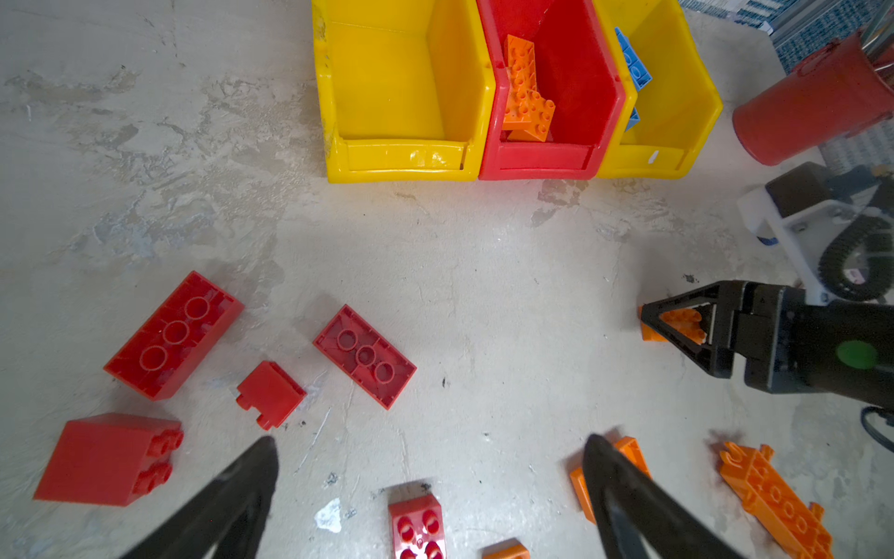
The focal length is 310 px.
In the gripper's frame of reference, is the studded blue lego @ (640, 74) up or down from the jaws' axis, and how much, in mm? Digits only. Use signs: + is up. 112
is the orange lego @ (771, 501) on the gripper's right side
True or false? true
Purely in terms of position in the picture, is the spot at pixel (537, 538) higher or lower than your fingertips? lower
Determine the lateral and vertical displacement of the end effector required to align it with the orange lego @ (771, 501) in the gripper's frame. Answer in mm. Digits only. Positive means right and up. [293, -197]
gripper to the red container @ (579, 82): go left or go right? right
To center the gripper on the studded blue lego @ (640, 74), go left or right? right
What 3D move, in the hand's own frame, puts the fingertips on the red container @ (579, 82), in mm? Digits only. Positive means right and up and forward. [143, 103, 268]
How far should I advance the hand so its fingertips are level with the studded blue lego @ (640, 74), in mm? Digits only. 315
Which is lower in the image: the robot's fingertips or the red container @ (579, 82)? the robot's fingertips
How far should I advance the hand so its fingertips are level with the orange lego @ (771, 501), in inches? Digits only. 3.6
